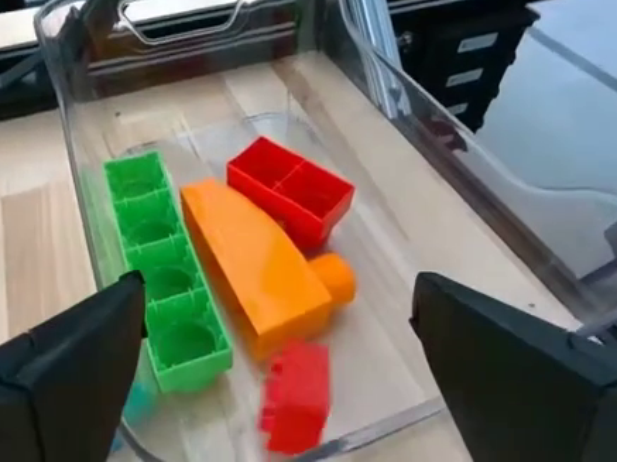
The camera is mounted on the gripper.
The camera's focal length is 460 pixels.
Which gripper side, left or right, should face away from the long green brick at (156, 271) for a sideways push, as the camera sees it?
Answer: right
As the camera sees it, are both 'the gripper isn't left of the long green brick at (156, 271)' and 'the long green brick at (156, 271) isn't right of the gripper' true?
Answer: yes
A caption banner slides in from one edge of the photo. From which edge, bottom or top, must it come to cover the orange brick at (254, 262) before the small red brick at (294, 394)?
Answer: top
